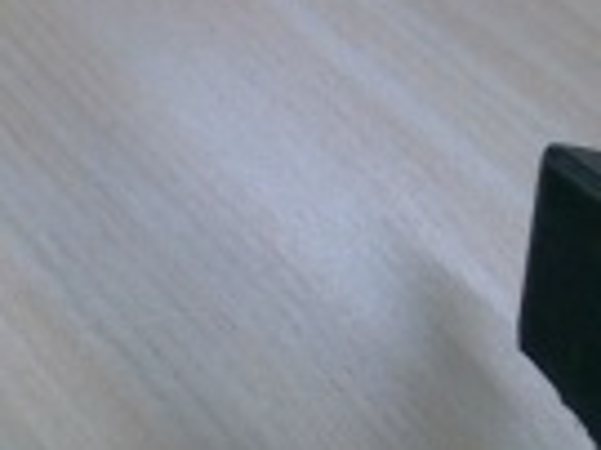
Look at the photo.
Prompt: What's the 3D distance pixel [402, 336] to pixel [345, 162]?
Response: It's about 0.025 meters.

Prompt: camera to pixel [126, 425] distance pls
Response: Depth: 0.127 meters.

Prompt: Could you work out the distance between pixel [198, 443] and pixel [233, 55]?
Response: Looks like 0.054 meters.

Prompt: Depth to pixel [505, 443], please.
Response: It's roughly 0.131 meters from the lens.

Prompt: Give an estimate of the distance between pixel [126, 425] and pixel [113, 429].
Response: About 0.002 meters apart.

